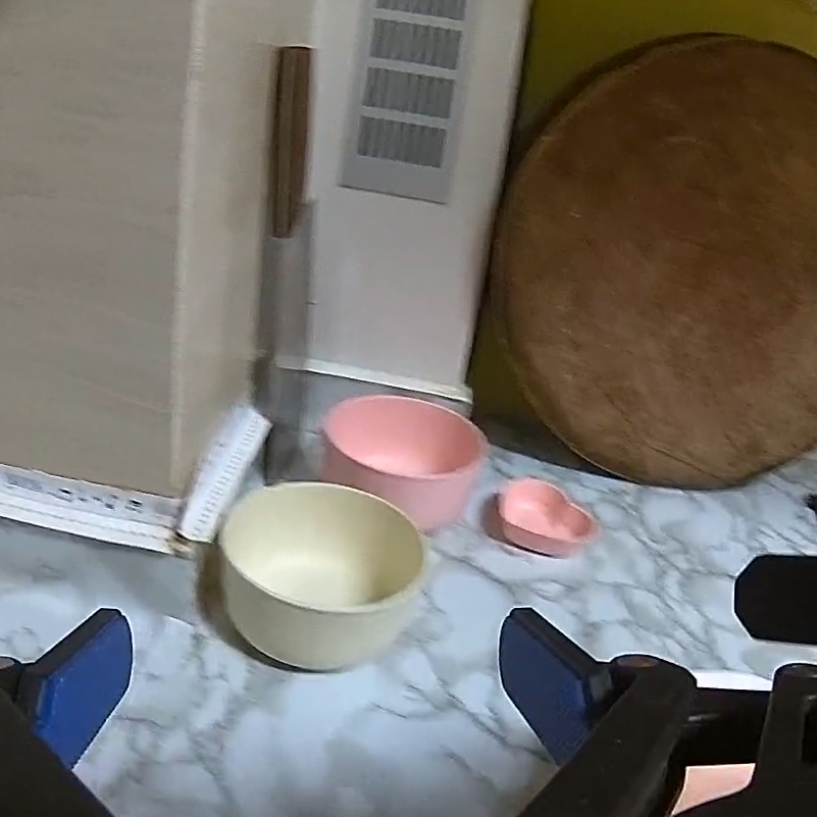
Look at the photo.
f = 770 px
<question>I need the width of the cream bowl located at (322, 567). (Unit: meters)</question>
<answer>0.11 m</answer>
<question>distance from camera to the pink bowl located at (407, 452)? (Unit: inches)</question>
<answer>22 in</answer>
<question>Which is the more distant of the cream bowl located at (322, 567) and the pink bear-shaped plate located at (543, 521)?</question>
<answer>The pink bear-shaped plate</answer>
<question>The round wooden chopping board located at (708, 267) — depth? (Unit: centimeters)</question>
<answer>50 cm</answer>
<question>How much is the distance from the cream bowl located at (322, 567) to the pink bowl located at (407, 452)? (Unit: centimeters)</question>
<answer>14 cm</answer>
